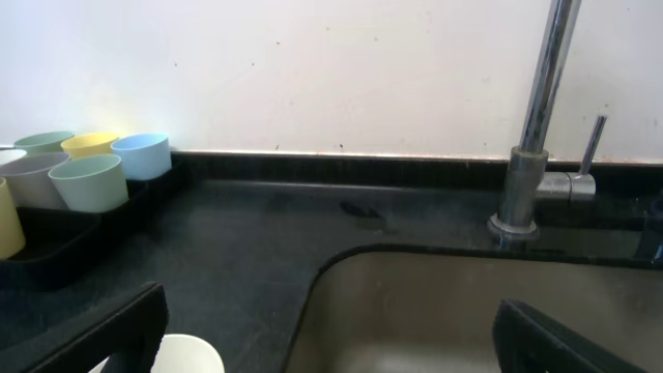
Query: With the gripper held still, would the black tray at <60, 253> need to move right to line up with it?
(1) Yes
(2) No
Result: (1)
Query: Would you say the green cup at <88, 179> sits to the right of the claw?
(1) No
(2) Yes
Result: (1)
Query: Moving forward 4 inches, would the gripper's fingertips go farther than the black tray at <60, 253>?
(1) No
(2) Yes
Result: (1)
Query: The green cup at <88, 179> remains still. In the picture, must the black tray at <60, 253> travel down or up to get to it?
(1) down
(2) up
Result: (2)
